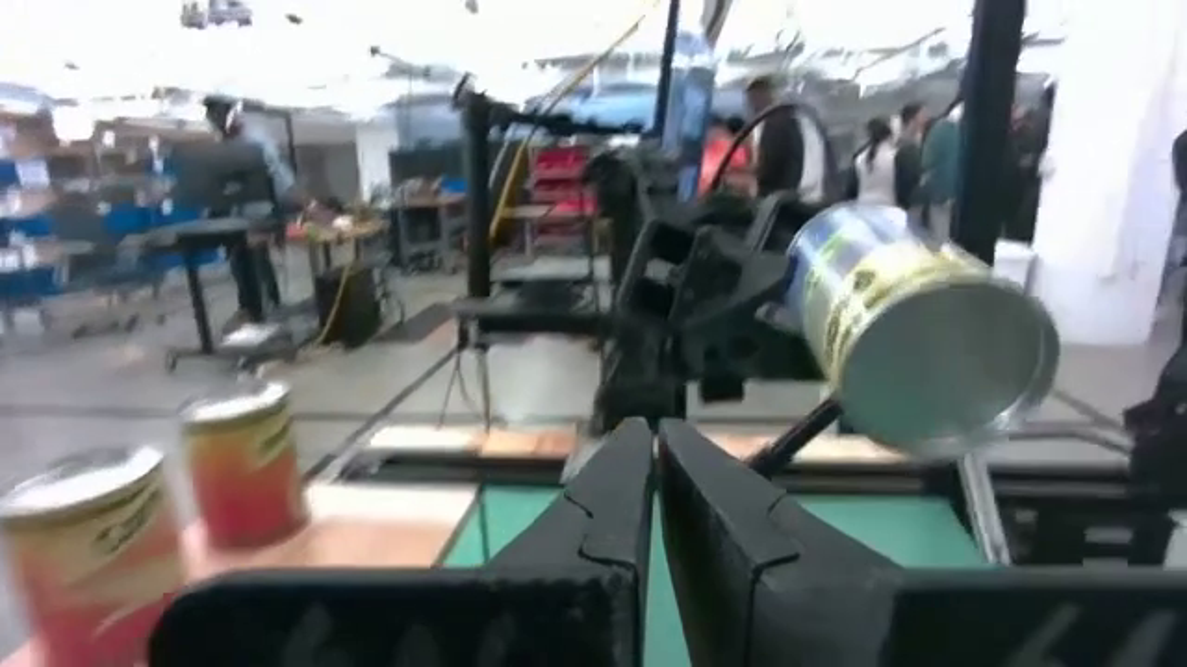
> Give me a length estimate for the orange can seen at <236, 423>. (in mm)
104 millimeters
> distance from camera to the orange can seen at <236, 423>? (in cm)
37.2 centimeters
